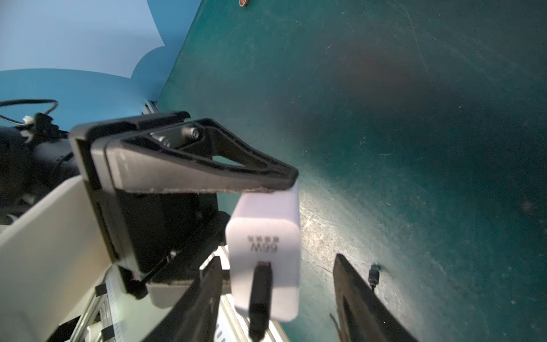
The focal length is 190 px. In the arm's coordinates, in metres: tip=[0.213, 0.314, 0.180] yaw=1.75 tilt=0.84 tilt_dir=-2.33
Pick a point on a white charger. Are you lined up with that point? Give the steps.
White charger: pixel (263, 228)
Spot straight below the gripper: (274, 269)
Error right in the image: about 0.011 m, ignoring height (the point only appears left of the landing spot because of the viewpoint)
Error up in the image: about 0.022 m
Image right, in the arm's axes = (cos(yaw), sin(yaw)) = (cos(1.75), sin(1.75)) = (-0.178, 0.984)
Image up, in the arm's axes = (-sin(yaw), cos(yaw)) = (-0.984, -0.178)
Move = error right * image right + error up * image up = 0.011 * (-0.178, 0.984) + 0.022 * (-0.984, -0.178) = (-0.024, 0.007) m
New position = tip + move = (0.213, 0.314) + (-0.024, 0.007) = (0.189, 0.321) m
Length of the move = sqrt((-0.024)^2 + 0.007^2) = 0.025 m
Lined up (within 0.02 m)? 0.025 >= 0.02, so no
